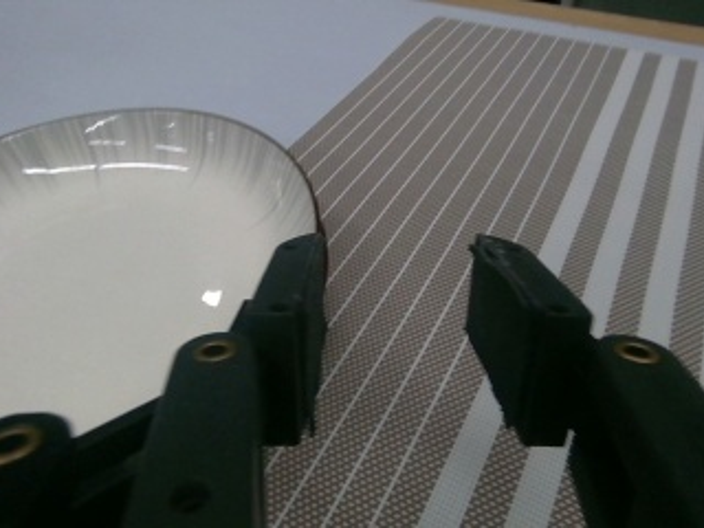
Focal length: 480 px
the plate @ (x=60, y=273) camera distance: 213 millimetres.
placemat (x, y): (x=575, y=141)
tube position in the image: Tube not found.
